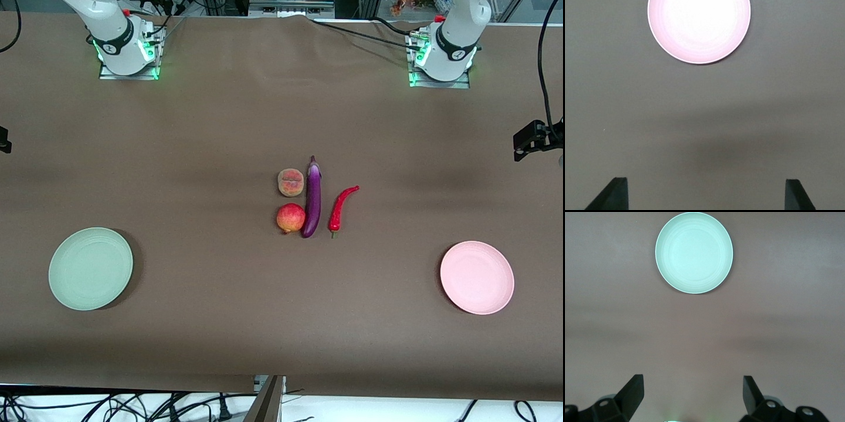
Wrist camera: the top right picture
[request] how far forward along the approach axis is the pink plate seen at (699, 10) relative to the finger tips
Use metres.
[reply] 0.375 m.
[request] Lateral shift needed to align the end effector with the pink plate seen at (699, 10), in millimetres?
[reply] Left by 38 mm.
